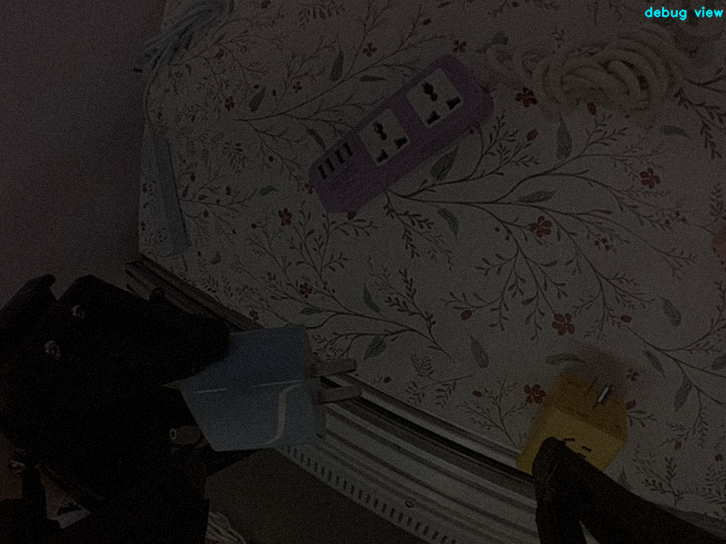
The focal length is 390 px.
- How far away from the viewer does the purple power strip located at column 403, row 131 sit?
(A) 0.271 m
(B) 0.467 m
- A
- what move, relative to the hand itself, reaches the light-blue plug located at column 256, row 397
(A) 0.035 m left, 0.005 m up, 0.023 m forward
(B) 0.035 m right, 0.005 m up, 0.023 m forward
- A
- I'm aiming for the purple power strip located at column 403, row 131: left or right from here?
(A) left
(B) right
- B
